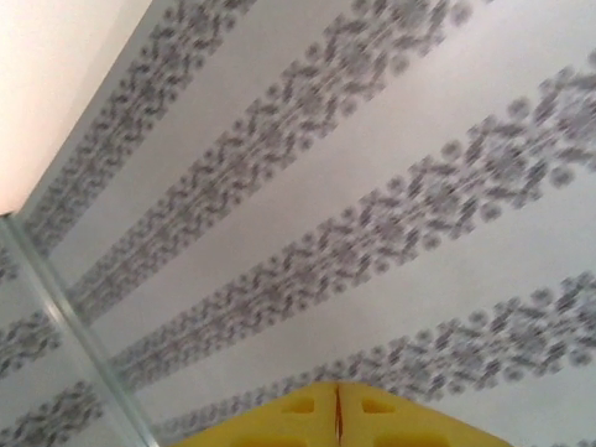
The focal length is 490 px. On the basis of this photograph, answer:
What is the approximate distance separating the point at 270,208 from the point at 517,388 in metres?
0.288

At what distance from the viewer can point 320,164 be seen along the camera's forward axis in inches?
17.81

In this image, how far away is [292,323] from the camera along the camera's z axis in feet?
1.809

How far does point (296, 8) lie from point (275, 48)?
0.137ft

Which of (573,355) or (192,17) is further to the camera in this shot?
(192,17)

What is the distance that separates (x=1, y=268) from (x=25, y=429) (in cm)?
25.7

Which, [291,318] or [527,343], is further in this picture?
[291,318]

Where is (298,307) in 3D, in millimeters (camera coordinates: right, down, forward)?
(1, 92, 536)

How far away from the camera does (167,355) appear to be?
28.93 inches

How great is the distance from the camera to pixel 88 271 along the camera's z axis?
783 millimetres

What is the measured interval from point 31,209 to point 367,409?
86.5 centimetres

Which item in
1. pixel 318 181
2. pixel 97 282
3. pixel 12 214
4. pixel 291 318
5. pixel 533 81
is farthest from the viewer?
pixel 12 214

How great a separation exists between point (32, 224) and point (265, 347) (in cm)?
49.1

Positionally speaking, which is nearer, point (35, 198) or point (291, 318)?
point (291, 318)

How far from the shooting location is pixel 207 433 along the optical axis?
7.2 centimetres

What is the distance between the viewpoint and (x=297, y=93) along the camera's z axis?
442 mm

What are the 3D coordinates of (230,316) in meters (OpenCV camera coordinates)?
(-0.083, 0.115, 0.613)

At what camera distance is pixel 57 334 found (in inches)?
32.82

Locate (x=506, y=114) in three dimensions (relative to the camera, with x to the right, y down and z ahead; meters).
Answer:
(0.149, -0.078, 0.338)

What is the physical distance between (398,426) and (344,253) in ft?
1.318

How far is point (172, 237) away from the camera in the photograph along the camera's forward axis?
627mm

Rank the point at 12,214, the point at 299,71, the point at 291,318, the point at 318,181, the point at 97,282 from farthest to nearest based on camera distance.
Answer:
the point at 12,214 > the point at 97,282 > the point at 291,318 > the point at 318,181 > the point at 299,71

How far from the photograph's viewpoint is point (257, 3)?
0.433 meters
